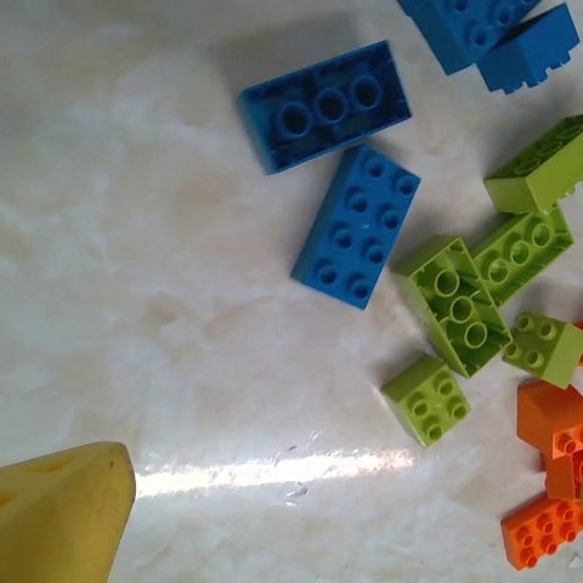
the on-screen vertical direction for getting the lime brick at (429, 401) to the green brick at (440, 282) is up
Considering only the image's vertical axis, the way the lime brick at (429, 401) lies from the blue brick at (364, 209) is down.
